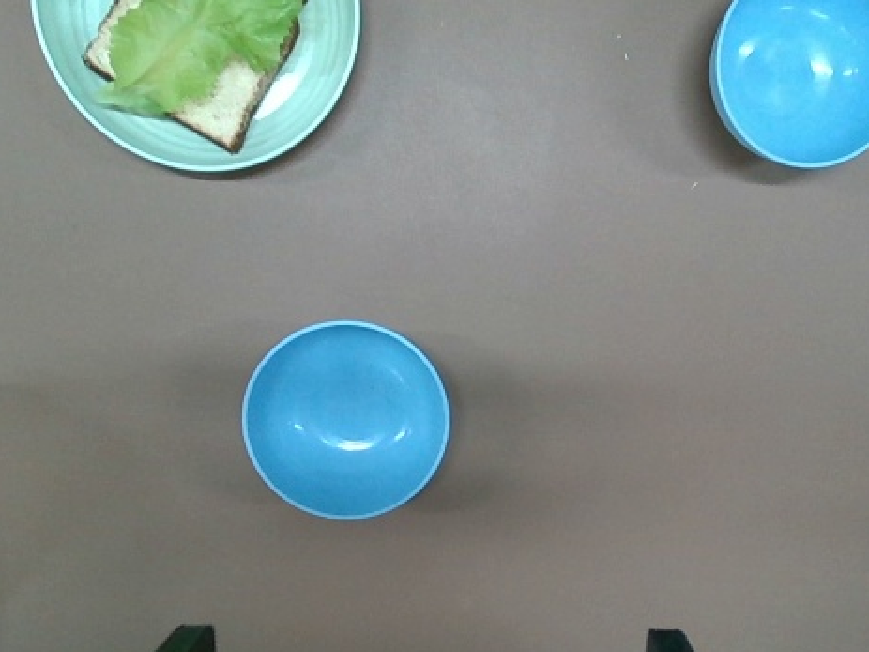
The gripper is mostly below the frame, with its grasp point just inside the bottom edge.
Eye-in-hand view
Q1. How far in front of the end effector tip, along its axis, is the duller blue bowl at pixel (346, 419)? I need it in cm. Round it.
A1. ~36 centimeters

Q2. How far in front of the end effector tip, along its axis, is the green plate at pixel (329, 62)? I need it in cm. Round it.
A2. ~34 centimeters

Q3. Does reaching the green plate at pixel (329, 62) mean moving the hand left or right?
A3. Left

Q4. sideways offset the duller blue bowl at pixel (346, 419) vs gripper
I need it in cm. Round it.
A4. Left by 9 centimeters

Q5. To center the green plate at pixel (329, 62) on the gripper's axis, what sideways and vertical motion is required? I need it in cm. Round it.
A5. Left by 9 centimeters; up by 24 centimeters

